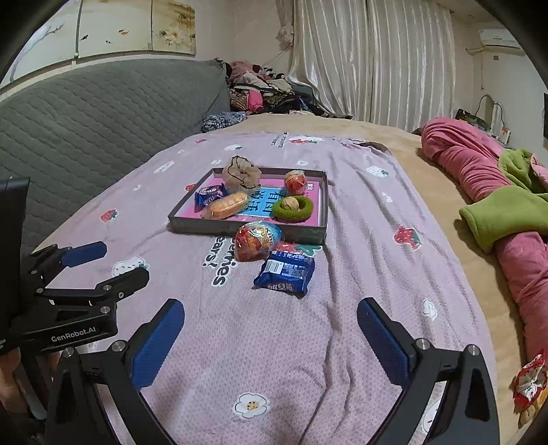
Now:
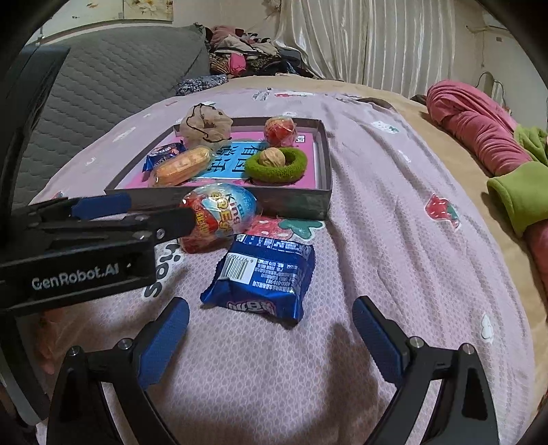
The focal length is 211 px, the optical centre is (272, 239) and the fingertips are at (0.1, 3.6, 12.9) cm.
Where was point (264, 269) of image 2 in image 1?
[287, 267]
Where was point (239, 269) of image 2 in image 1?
[275, 267]
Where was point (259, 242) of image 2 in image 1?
[284, 255]
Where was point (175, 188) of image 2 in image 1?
[226, 221]
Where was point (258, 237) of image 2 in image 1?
[283, 252]
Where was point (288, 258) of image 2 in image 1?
[299, 263]
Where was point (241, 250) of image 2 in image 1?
[275, 258]
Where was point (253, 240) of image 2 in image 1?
[281, 253]
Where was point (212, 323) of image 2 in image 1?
[259, 295]
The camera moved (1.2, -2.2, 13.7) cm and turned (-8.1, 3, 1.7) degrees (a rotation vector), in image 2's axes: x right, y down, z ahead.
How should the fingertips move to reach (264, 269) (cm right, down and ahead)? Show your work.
In image 1: (287, 267)
Lens distortion: small
Without the rotation = (287, 267) rotated by (8.1, -3, -1.7) degrees = (276, 237)
Parallax in y = 237 - 269 = -32 px
Pixels from centre = 237 - 239 = -2 px
Depth = (focal length · move down - pixels from centre · move ahead) / parallax = (211 · (-2.2) - (-2) · 13.7) / (-32) = (-464.2 - (-27.4)) / (-32) = -436.8 / (-32) = 13.7 cm
Right of the camera = (x - centre x) · depth / focal length = (264 - 272) · 13.7 / 211 = -0.5 cm
Down from the camera = (y - centre y) · depth / focal length = (269 - 239) · 13.7 / 211 = 1.9 cm
From the fingertips = (right, down, depth) - fingertips = (-0.5, 1.9, 13.7) - (0.1, 3.6, 12.9) = (-0.6, -1.7, 0.8) cm
Between the fingers? maybe
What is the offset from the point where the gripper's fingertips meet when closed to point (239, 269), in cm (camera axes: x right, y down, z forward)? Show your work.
In image 1: (275, 267)
Lens distortion: small
Without the rotation = (275, 267) rotated by (8.1, -3, -1.7) degrees = (264, 237)
Parallax in y = 237 - 269 = -32 px
Pixels from centre = 237 - 239 = -2 px
Depth = (focal length · move down - pixels from centre · move ahead) / parallax = (211 · (-2.2) - (-2) · 13.7) / (-32) = (-464.2 - (-27.4)) / (-32) = -436.8 / (-32) = 13.7 cm
Right of the camera = (x - centre x) · depth / focal length = (239 - 272) · 13.7 / 211 = -2.1 cm
Down from the camera = (y - centre y) · depth / focal length = (269 - 239) · 13.7 / 211 = 1.9 cm
From the fingertips = (right, down, depth) - fingertips = (-2.1, 1.9, 13.7) - (0.1, 3.6, 12.9) = (-2.2, -1.7, 0.8) cm
Between the fingers? maybe
